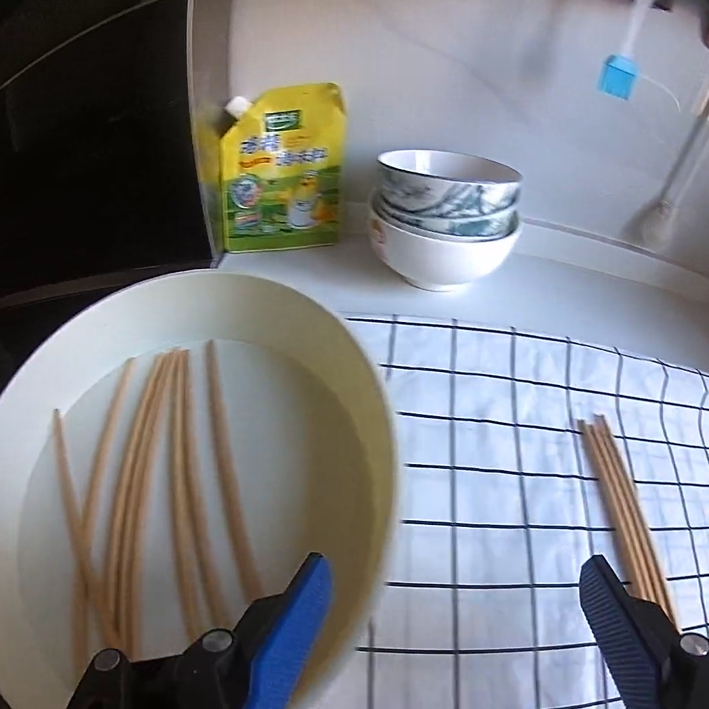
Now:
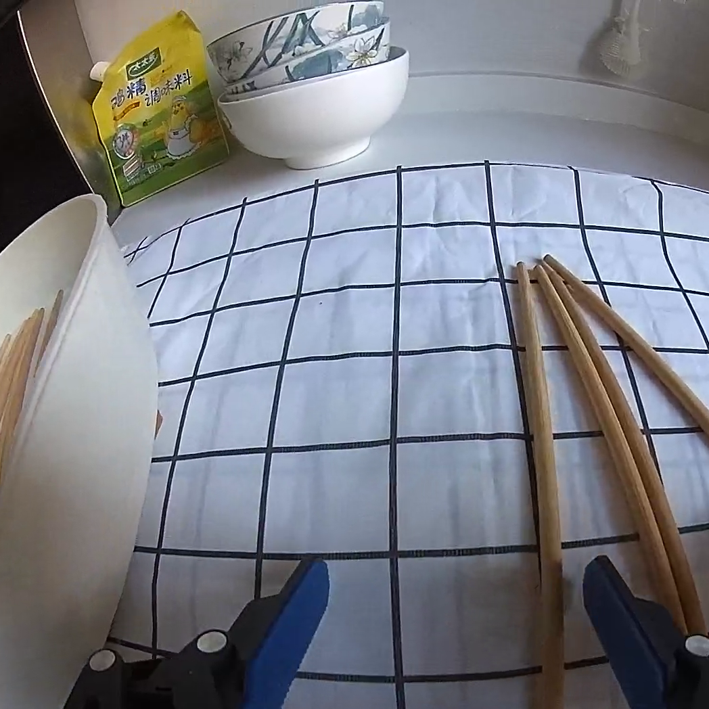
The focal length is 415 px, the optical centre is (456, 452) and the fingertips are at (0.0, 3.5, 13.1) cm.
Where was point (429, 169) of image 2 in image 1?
[532, 337]
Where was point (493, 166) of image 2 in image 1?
[572, 345]
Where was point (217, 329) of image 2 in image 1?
[394, 429]
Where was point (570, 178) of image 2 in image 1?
[616, 360]
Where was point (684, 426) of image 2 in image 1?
[661, 527]
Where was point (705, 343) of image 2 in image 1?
[677, 478]
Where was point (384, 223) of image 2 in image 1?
[503, 374]
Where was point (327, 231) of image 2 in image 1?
[465, 370]
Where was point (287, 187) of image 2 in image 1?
[428, 318]
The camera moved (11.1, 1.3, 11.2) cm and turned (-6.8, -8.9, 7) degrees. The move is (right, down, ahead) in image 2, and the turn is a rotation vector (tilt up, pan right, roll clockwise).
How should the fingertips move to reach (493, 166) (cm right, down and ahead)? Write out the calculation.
Match in image 1: (572, 345)
Lens distortion: large, but it has little effect on this depth
Without the rotation = (572, 345) rotated by (6.8, 8.9, -7) degrees = (633, 263)
Disparity in x = 633 − 493 = 140 px
Pixels from centre = 633 − 456 = 177 px
Depth = (focal length × move right − pixels from centre × move ahead) / disparity = (415 × 11.1 − 177 × 11.2) / 140 = (4606.5 − 1982.4) / 140 = 2624.1 / 140 = 18.7 cm
Right of the camera ≈ 2.0 cm
Down from the camera ≈ -15.6 cm
From the fingertips = (right, down, depth) − fingertips = (2.0, -15.6, 18.7) − (0.0, 3.5, 13.1) = (2.0, -19.1, 5.6) cm
Would the fingertips close on that exact spot? no
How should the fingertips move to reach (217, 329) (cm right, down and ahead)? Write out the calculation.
Match in image 1: (394, 429)
Lens distortion: too large to triangulate
Depth ≈ 16.8 cm
Right of the camera ≈ -11.4 cm
Down from the camera ≈ -5.9 cm
From the fingertips = (right, down, depth) − fingertips = (-11.4, -5.9, 16.8) − (0.0, 3.5, 13.1) = (-11.4, -9.4, 3.7) cm
Would the fingertips close on that exact spot? no
